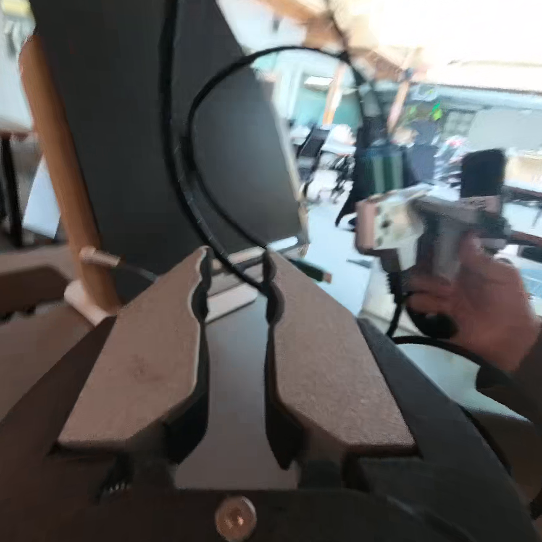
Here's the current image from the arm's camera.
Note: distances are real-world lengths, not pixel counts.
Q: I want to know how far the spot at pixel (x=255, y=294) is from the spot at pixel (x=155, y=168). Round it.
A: 10 inches
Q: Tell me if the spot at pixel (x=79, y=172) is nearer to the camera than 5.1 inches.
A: no
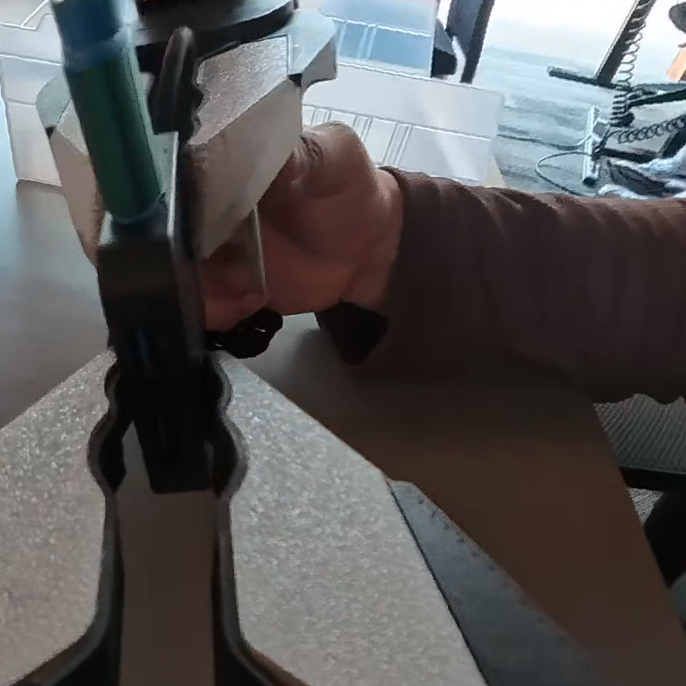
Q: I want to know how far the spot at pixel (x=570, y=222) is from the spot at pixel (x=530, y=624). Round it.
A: 11 inches
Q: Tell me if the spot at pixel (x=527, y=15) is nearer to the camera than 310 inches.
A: yes
